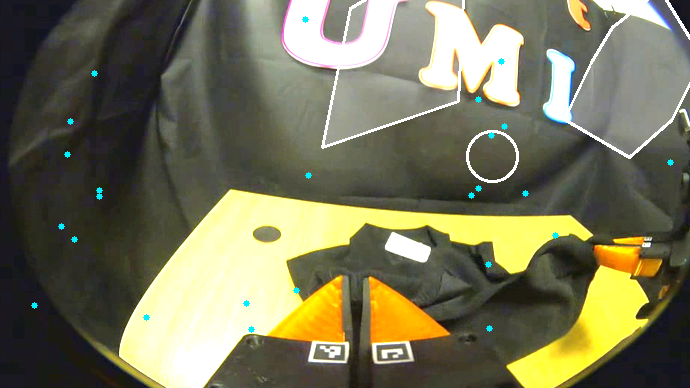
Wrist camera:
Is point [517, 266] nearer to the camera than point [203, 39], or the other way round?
point [517, 266]
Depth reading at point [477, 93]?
approx. 50.2 centimeters
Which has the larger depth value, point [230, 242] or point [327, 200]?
point [327, 200]
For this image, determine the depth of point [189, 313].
approx. 20.5 centimeters
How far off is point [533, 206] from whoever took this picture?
approx. 63.1 centimeters
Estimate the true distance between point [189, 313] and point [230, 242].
approx. 15.8 centimeters
